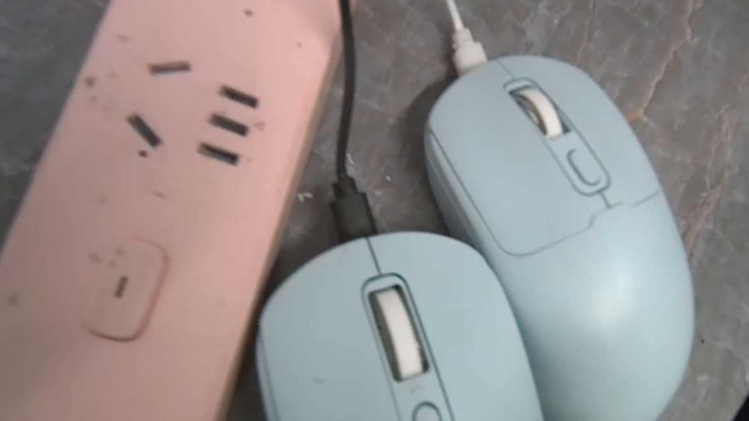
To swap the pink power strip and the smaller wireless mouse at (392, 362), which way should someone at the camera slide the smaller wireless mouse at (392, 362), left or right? left
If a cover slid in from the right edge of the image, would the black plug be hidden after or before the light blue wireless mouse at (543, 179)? after
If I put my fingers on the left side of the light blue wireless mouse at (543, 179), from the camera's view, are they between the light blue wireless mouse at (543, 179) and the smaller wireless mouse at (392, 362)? yes
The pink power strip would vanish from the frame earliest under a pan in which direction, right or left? right
